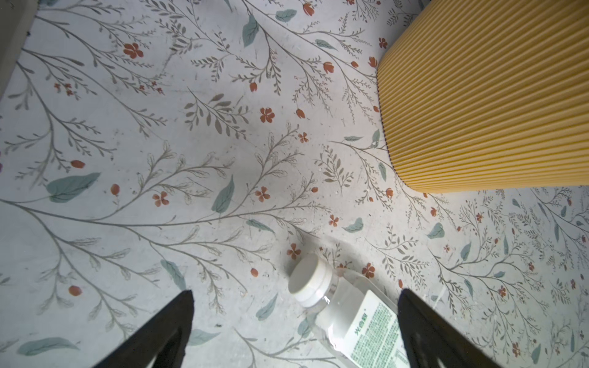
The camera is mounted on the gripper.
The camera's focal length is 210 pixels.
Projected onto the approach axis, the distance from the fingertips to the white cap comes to 2 in.
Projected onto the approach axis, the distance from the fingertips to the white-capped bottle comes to 2 in.
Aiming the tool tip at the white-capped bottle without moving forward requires 2 in to the right and 3 in down.
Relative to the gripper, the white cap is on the right.
